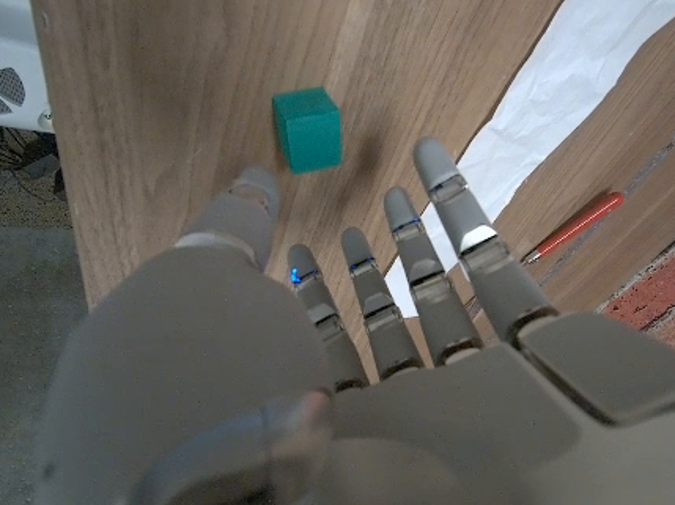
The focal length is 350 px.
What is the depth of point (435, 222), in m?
0.28
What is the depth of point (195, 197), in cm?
18.5
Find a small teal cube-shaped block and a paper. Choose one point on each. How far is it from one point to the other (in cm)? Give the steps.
Small teal cube-shaped block: at (307, 112), depth ≈ 15.4 cm
Paper: at (601, 25), depth ≈ 20.9 cm
Difference in the image plane ≈ 18.3 cm
Depth difference = 20.9 - 15.4 = 5.5 cm
Total distance = sqrt(difference in the image plane^2 + depth difference^2) = sqrt(18.3^2 + 5.5^2) = 19.1 cm
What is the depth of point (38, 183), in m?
1.01
